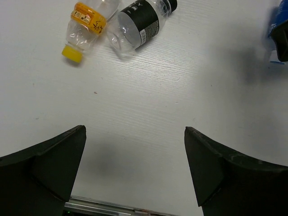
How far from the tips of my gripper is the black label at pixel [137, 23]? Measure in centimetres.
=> 19.4
